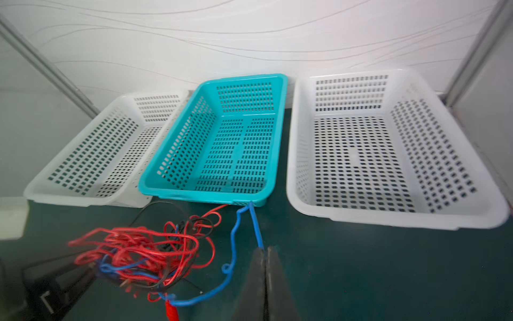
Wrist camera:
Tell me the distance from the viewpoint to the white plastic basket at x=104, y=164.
515 mm
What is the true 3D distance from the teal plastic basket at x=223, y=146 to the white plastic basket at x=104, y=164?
348 mm
